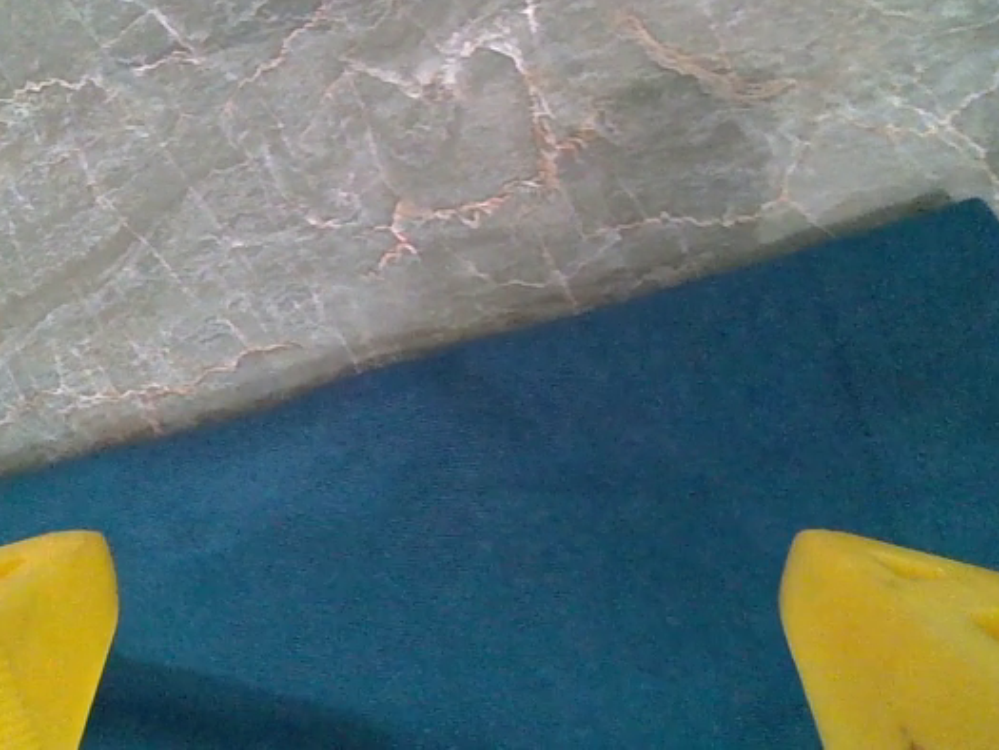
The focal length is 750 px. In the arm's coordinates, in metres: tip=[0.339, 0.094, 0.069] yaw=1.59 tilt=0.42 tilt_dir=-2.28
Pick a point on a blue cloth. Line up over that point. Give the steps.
Blue cloth: pixel (516, 539)
Where the gripper would land: (533, 426)
Gap right in the picture ≈ -0.003 m
Gap up in the picture ≈ -0.024 m
Picture right, in the arm's axes = (cos(yaw), sin(yaw)) = (cos(1.59), sin(1.59)) = (-0.019, 1.000)
Picture up, in the arm's axes = (-sin(yaw), cos(yaw)) = (-1.000, -0.019)
Move = gap right × picture right + gap up × picture up = -0.003 × (-0.019, 1.000) + (-0.024) × (-1.000, -0.019) = (0.024, -0.003) m
New position = tip + move = (0.339, 0.094) + (0.024, -0.003) = (0.363, 0.091) m
Length of the move = √(0.024² + (-0.003)²) = 0.024 m
Lined up before moving (within 0.02 m)? 0.024 ≥ 0.02, so no
